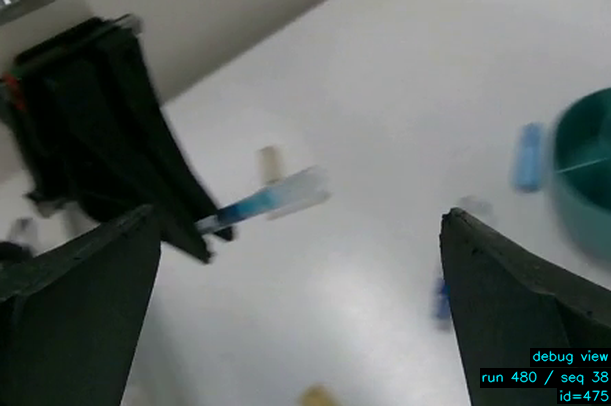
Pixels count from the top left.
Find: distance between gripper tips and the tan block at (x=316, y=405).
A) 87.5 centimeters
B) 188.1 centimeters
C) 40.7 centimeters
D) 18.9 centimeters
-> C
